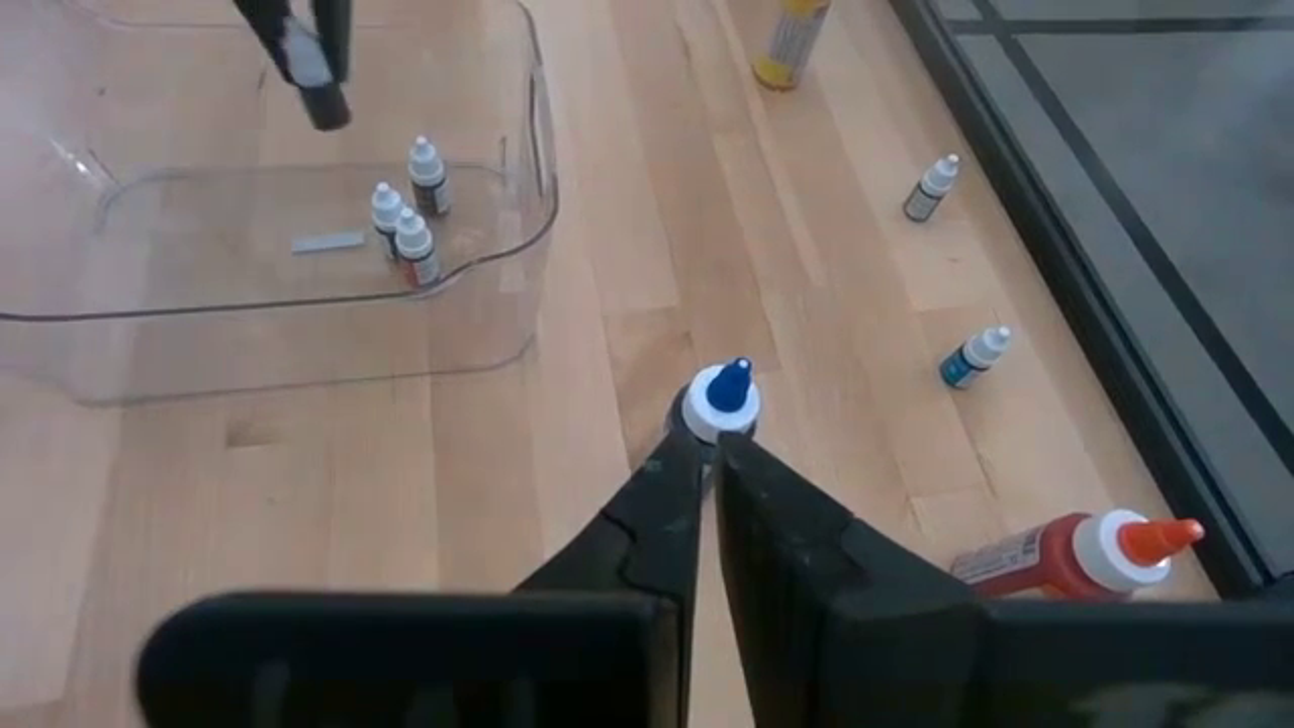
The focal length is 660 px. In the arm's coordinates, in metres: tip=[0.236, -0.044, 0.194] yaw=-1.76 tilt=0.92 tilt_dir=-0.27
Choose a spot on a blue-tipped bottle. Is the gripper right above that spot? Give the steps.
Blue-tipped bottle: at (722, 397)
Where the gripper would land: (618, 651)
Offset right in the picture ≈ 0.029 m
Offset up in the picture ≈ 0.074 m
Picture right, in the arm's axes = (cos(yaw), sin(yaw)) = (cos(-1.76), sin(-1.76)) = (-0.188, -0.982)
Picture up, in the arm's axes = (-sin(yaw), cos(yaw)) = (0.982, -0.188)
Move = offset right × picture right + offset up × picture up = 0.029 × (-0.188, -0.982) + 0.074 × (0.982, -0.188) = (0.067, -0.042) m
Goal = tip + move = (0.236, -0.044) + (0.067, -0.042) = (0.303, -0.086) m
Distance to move = √(0.067² + (-0.042)²) = 0.079 m
Lined up (within 0.02 m)? 0.079 ≥ 0.02, so no
